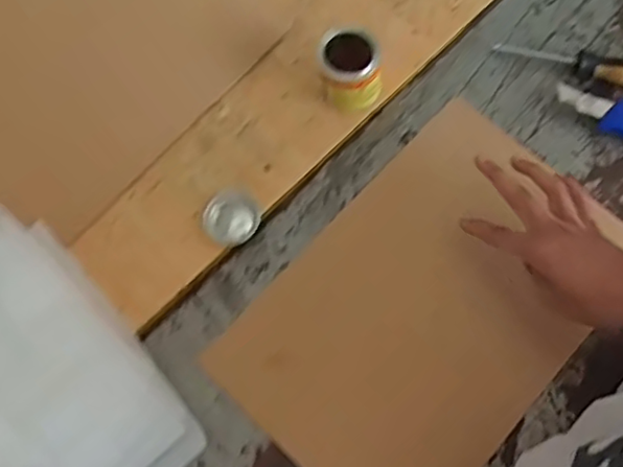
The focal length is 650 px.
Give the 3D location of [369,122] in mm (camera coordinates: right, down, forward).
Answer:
(56, -107, 627)

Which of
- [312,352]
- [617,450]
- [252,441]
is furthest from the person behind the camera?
[312,352]

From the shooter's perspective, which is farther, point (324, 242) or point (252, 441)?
point (324, 242)

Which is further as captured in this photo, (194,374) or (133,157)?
(133,157)

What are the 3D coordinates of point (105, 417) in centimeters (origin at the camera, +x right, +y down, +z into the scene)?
(-16.0, 14.4, 54.0)

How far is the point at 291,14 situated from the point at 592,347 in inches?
16.63

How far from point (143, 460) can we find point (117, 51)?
1.167 feet

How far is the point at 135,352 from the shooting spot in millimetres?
554

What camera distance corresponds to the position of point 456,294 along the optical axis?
57.1cm

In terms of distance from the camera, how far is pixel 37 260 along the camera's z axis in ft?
1.812

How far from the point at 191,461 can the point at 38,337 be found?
155 mm

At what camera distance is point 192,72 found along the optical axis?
24.88 inches

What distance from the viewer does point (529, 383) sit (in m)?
0.546

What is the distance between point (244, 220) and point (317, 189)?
72 mm

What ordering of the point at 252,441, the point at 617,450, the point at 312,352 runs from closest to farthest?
the point at 617,450 → the point at 252,441 → the point at 312,352

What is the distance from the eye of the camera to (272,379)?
598mm

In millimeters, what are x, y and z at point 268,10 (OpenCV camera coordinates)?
(-42, -218, 645)

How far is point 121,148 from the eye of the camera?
626 mm

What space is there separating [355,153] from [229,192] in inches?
4.84

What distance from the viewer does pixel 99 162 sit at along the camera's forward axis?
0.622m

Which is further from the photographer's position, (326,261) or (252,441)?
(326,261)

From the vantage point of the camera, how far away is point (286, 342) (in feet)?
1.983

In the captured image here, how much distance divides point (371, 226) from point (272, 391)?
172mm
